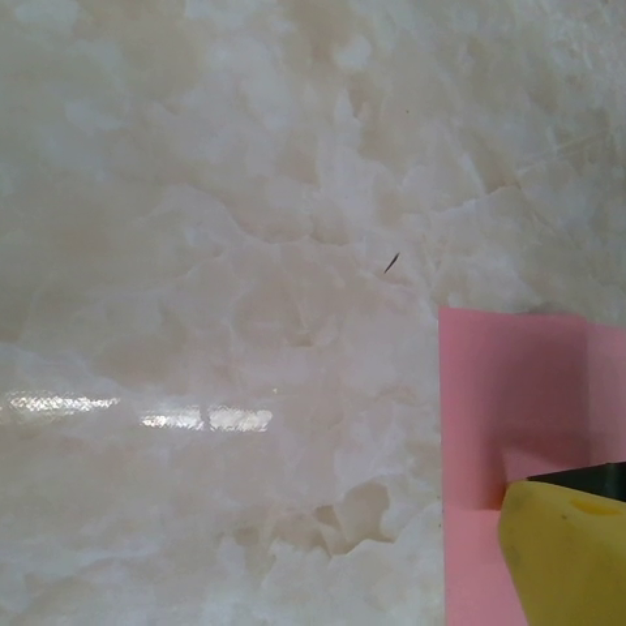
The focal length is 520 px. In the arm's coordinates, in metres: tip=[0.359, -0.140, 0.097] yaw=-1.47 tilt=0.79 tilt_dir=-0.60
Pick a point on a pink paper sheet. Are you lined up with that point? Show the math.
Pink paper sheet: at (535, 397)
Going straight down, the gripper lands at: (103, 449)
Error right in the image ≈ 0.237 m
Error up in the image ≈ 0.013 m
Image right, in the arm's axes = (cos(yaw), sin(yaw)) = (cos(-1.47), sin(-1.47)) = (0.101, -0.995)
Image up, in the arm's axes = (-sin(yaw), cos(yaw)) = (0.995, 0.101)
Move = error right × image right + error up × image up = 0.237 × (0.101, -0.995) + 0.013 × (0.995, 0.101) = (0.037, -0.235) m
Target = tip + move = (0.359, -0.140) + (0.037, -0.235) = (0.396, -0.375) m
Distance to move = √(0.037² + (-0.235)²) = 0.238 m
Lined up (within 0.02 m)? 0.238 ≥ 0.02, so no
